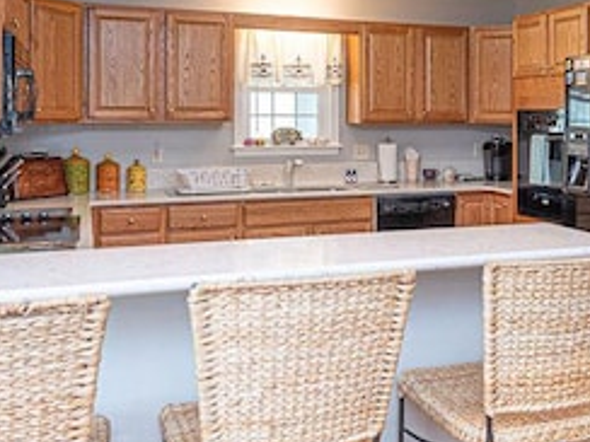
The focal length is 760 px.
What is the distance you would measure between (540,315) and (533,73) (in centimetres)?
348

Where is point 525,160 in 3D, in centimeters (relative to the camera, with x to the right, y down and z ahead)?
(156, -40, 494)

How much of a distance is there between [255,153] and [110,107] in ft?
3.70

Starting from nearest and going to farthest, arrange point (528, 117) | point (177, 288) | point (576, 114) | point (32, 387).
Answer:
point (32, 387)
point (177, 288)
point (576, 114)
point (528, 117)

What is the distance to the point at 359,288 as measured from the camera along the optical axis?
1560 mm

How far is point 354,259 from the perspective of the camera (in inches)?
72.7

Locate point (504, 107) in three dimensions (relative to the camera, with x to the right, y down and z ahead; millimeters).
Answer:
(1660, -896, 5772)

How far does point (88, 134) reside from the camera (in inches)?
215

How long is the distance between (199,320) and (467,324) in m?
1.03

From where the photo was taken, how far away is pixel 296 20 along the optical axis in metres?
5.47

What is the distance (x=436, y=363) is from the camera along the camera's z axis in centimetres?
224

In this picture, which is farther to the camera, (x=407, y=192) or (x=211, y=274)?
(x=407, y=192)

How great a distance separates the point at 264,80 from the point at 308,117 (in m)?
0.45

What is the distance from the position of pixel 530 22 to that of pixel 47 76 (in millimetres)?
3137

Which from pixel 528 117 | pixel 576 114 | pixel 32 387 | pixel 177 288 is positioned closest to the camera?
pixel 32 387

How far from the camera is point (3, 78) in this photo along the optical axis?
3278 millimetres

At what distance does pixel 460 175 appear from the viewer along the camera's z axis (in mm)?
6230

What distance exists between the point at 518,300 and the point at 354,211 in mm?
3630

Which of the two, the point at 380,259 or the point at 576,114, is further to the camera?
the point at 576,114

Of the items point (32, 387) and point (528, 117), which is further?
point (528, 117)

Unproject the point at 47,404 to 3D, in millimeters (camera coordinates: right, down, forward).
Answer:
(-415, 304, 1438)

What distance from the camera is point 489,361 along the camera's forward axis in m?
1.73

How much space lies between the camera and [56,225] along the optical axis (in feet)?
13.0
